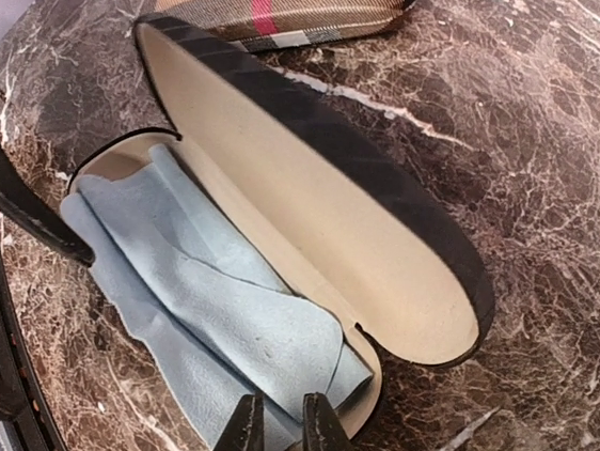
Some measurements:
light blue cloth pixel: (218, 308)
